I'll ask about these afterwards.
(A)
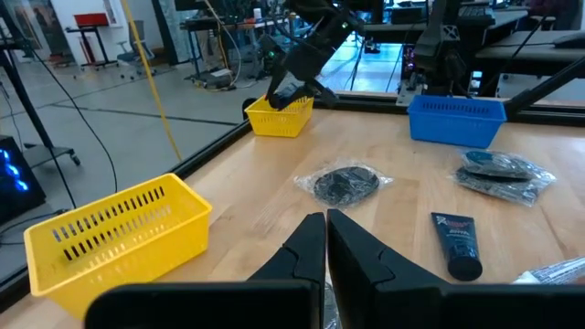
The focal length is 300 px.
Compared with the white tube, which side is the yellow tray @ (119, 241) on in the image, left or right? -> left
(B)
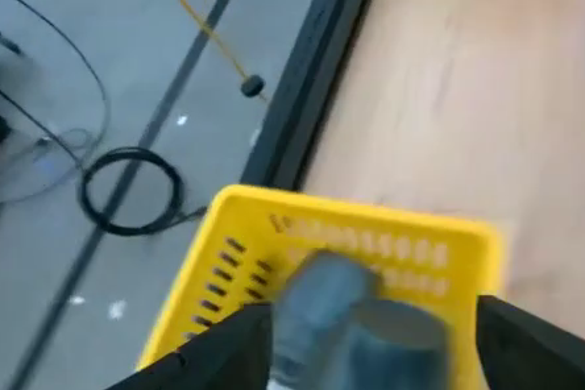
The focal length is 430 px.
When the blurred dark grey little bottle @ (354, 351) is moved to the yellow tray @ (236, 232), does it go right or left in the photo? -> left
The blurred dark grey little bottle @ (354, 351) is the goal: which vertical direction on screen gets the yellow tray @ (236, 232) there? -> down
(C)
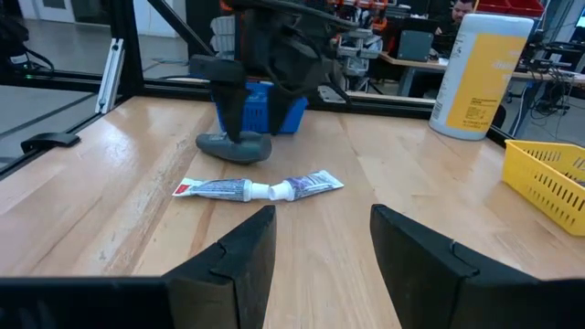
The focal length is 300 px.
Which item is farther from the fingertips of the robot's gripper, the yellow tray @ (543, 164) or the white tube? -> yellow tray
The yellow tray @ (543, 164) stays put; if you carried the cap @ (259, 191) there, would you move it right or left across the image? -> right
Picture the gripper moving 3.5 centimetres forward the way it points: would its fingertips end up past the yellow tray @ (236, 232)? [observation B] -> no
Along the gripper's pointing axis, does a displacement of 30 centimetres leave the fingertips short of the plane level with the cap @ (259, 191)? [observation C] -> no
